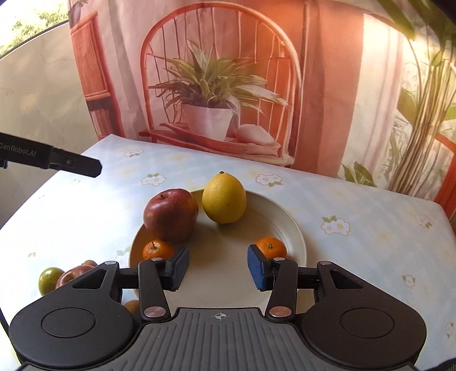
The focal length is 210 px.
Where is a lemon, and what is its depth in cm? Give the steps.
Position in the image: (224, 201)
Endpoints: (208, 217), (240, 182)
Apparent size = √((240 − 208)² + (217 − 182)²) = 47 px
True size ≈ 5.6 cm
Depth = focal length × true size / apparent size = 210 × 5.6 / 47 = 25.0 cm
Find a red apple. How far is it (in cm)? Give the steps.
Position in the image: (170, 213)
Endpoints: (164, 240), (176, 188)
Apparent size = √((176 − 164)² + (240 − 188)²) = 53 px
True size ≈ 6.0 cm
Depth = focal length × true size / apparent size = 210 × 6.0 / 53 = 23.8 cm
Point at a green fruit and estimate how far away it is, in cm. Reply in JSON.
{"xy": [51, 274], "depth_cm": 18.1}
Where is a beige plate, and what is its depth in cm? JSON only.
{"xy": [217, 280], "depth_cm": 21.8}
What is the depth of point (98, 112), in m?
0.627
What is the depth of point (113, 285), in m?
0.069
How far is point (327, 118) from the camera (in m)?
0.367
